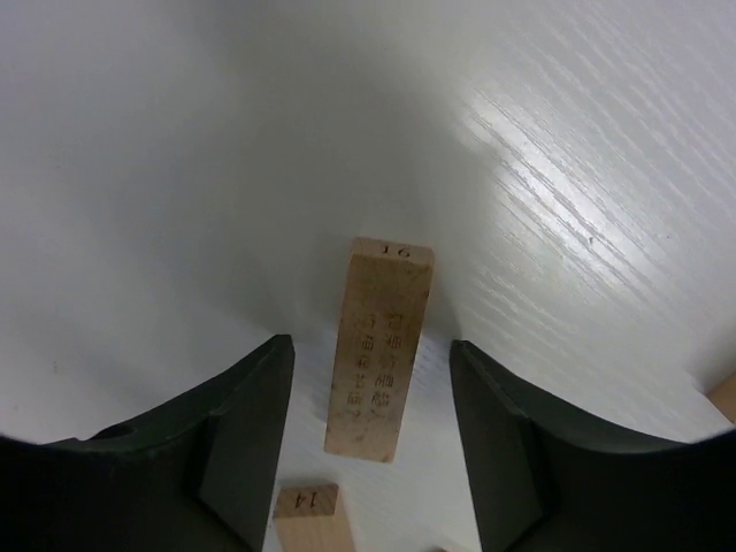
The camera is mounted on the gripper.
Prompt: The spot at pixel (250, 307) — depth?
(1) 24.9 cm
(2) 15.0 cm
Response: 2

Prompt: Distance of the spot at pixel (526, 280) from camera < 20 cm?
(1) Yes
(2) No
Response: 1

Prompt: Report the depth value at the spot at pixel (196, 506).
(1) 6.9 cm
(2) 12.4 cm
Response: 1

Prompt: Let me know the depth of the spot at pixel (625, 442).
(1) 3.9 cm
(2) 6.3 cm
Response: 2

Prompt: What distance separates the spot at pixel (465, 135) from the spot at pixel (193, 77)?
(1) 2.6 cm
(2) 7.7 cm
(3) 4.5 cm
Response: 2

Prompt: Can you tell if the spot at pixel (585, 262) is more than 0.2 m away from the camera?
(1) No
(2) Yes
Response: 1

